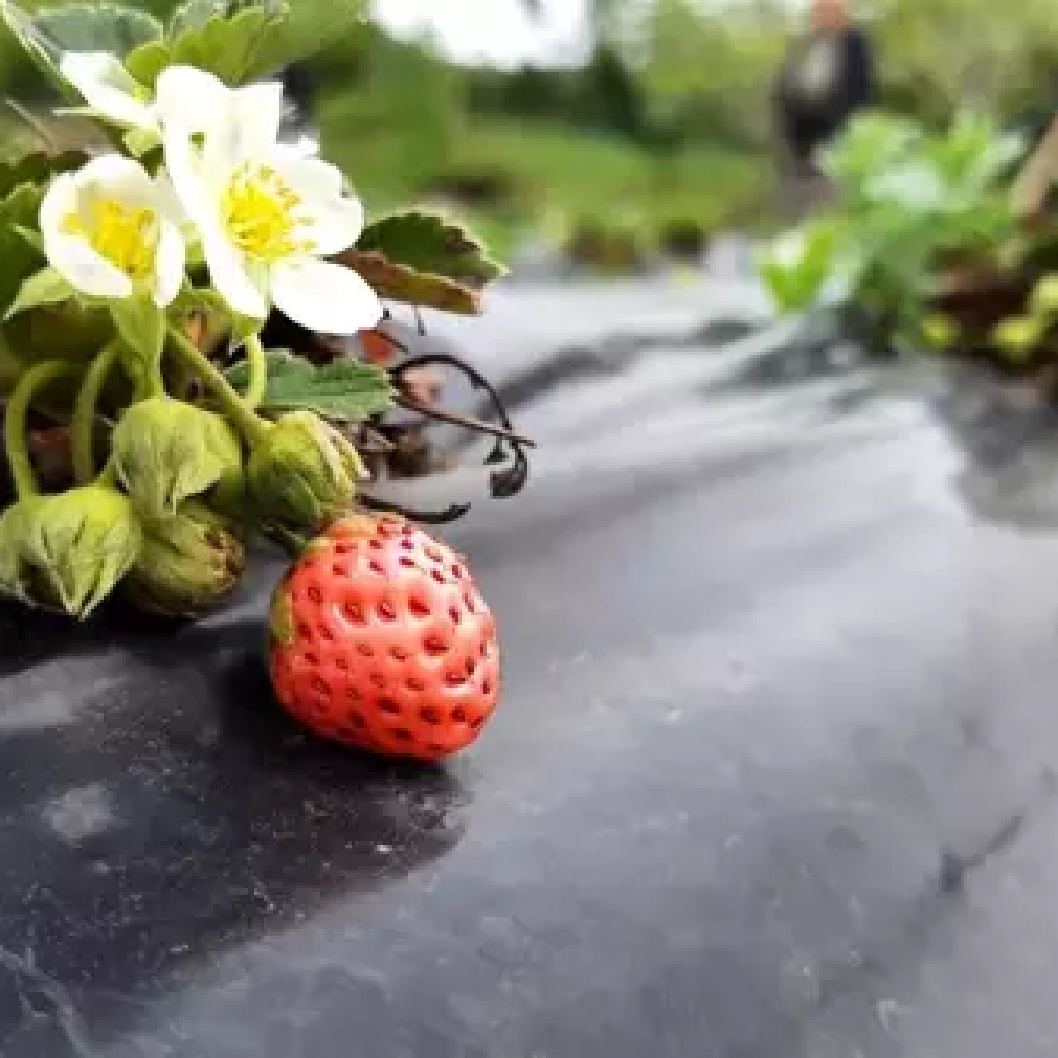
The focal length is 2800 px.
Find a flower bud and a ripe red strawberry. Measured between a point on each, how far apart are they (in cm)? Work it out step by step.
Flower bud: pixel (64, 547), depth ≈ 31.9 cm
Ripe red strawberry: pixel (384, 642), depth ≈ 32.7 cm
Difference across the image ≈ 3.8 cm
Depth difference = 32.7 − 31.9 = 0.8 cm
Straight-line distance = √(difference across the image² + depth difference²) = √(3.8² + 0.8²) = 3.9 cm
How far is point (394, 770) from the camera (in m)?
0.338
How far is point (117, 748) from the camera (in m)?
0.323
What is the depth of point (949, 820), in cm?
38.7
